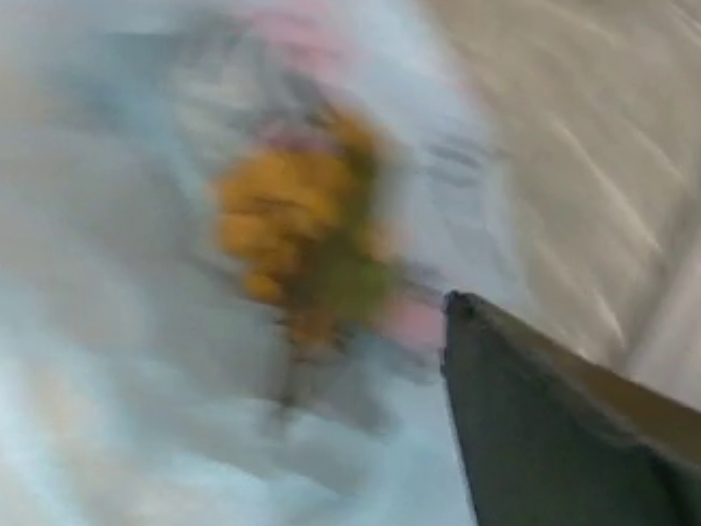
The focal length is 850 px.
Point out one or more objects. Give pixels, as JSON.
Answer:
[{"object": "bag", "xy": [91, 115]}, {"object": "yellow-green blotch", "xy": [296, 223]}]

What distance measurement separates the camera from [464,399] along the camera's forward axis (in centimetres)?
14.6

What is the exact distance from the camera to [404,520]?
432mm

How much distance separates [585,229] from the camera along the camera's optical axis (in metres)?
0.469

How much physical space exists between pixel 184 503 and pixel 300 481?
5.8 centimetres

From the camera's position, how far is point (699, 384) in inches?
18.33

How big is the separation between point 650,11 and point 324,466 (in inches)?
12.26

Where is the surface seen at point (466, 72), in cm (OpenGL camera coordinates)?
(6.3, 10.5, -47.0)

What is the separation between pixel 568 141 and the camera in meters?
0.474

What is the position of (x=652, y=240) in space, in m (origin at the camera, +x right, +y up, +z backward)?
(0.159, 0.013, -0.474)

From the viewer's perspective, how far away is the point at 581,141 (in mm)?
475

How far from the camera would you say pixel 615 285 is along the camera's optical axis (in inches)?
18.38

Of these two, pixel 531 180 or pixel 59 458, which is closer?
pixel 59 458

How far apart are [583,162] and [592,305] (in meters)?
0.077

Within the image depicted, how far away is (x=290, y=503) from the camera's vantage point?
0.424m

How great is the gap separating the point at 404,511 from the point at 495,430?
32.0 centimetres

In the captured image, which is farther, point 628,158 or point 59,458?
point 628,158
